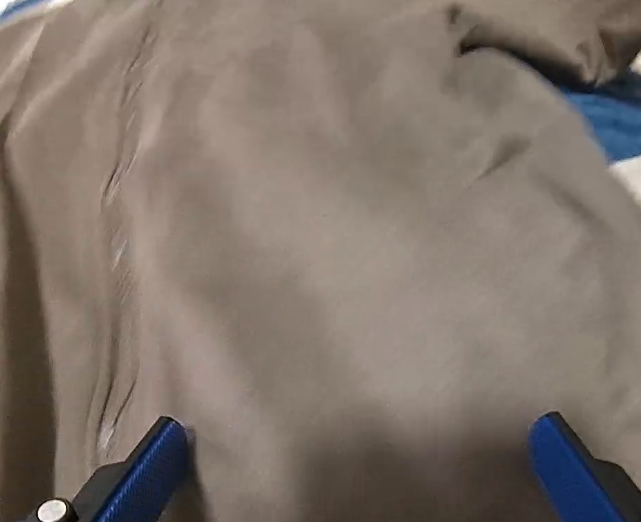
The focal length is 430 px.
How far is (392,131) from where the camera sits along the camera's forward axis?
0.662 feet

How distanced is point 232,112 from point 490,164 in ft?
0.434

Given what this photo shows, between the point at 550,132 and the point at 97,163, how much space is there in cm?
24.5

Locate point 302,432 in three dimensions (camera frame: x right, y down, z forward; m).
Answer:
(-0.006, 0.048, 0.114)

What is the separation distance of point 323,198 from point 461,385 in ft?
0.286

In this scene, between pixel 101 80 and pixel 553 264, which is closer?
pixel 553 264

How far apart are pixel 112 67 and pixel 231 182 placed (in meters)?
0.182

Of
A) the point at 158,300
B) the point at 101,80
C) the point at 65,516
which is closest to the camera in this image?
the point at 65,516

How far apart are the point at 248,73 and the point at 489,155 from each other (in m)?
0.146

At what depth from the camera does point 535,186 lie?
0.176 m

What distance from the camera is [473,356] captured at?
12.5cm

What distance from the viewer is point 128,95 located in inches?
9.44

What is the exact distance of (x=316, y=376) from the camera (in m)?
0.123

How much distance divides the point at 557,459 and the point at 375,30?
270 millimetres

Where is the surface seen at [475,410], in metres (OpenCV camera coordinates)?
(0.046, 0.044, 0.115)

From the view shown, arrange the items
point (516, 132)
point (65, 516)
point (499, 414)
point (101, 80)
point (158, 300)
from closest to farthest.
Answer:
point (65, 516) → point (499, 414) → point (158, 300) → point (516, 132) → point (101, 80)

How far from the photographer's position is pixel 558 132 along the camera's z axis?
0.200 metres

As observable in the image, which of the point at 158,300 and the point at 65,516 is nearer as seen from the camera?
the point at 65,516

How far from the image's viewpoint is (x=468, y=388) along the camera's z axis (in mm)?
119

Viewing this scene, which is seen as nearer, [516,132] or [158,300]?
[158,300]

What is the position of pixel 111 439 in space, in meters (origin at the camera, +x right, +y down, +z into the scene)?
(-0.073, 0.058, 0.123)

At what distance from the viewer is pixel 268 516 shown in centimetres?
10.2

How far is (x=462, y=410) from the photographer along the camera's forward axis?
0.116 meters
